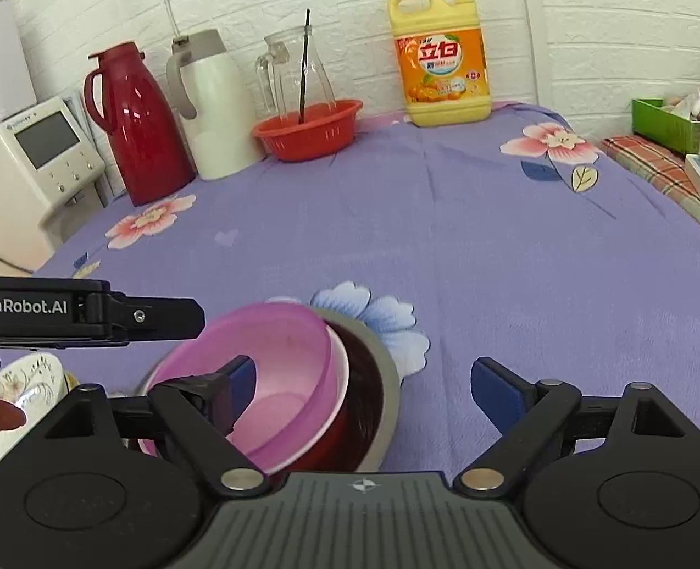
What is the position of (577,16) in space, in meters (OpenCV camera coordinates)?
(0.428, -0.502, 0.564)

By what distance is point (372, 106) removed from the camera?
2.368 feet

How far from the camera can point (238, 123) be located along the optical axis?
2.065 feet

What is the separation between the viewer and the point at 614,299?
22.8 centimetres

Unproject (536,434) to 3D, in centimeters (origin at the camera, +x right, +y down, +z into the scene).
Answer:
(3.5, 2.9, 6.9)

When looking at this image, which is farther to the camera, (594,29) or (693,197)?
(594,29)

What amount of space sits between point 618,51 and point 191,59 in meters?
0.80

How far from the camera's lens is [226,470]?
0.06m

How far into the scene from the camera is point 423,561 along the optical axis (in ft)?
0.14

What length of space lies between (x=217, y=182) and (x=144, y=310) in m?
0.55

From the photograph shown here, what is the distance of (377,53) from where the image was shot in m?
0.66

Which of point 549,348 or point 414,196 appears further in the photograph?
point 414,196

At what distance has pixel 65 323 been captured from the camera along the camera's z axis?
102 mm

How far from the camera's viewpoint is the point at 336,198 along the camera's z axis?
463mm

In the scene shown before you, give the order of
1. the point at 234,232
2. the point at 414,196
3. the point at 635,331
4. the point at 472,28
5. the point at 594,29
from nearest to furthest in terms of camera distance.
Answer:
the point at 635,331
the point at 414,196
the point at 234,232
the point at 472,28
the point at 594,29

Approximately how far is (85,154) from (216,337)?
81.6 centimetres

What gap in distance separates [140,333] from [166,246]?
1.211 feet

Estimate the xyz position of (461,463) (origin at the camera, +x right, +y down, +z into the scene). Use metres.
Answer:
(0.052, 0.085, 0.176)

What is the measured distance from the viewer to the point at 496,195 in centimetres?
38.0

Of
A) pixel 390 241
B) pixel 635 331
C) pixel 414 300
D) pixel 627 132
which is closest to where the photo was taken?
pixel 635 331

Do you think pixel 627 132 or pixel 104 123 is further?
pixel 627 132

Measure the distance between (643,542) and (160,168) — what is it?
0.77 meters

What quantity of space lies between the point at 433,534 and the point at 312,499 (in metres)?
0.02
